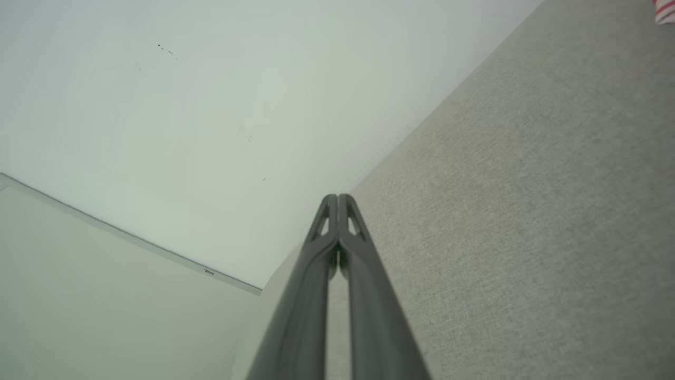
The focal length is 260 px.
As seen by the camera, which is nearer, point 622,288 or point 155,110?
point 622,288

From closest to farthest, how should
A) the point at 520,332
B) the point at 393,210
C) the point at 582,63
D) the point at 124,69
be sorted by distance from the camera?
1. the point at 520,332
2. the point at 582,63
3. the point at 393,210
4. the point at 124,69

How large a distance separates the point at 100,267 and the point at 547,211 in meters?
1.43

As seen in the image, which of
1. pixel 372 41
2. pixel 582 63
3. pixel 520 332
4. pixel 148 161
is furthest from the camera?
pixel 148 161

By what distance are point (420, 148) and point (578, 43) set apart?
0.642 ft

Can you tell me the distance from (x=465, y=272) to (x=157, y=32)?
74.7cm

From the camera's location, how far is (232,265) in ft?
3.55

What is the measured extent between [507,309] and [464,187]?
0.12m

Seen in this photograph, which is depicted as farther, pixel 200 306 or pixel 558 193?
pixel 200 306

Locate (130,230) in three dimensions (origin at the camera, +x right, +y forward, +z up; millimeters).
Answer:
(-861, 1052, -190)

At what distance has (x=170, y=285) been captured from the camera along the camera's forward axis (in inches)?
42.92

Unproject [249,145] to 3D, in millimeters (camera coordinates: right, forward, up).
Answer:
(-238, 706, 109)

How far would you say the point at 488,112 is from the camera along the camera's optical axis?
11.23 inches

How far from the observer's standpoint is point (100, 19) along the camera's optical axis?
22.21 inches

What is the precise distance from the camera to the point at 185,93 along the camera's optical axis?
642 mm

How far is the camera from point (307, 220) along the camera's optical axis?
0.85m

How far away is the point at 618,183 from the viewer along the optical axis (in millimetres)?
149

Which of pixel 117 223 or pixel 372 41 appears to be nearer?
pixel 372 41

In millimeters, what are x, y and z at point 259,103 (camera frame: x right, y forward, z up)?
(-189, 630, 201)

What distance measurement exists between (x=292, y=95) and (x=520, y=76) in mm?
460

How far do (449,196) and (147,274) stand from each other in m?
1.27

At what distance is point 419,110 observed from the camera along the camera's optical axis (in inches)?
23.17

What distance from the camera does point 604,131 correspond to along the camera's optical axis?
0.556 feet
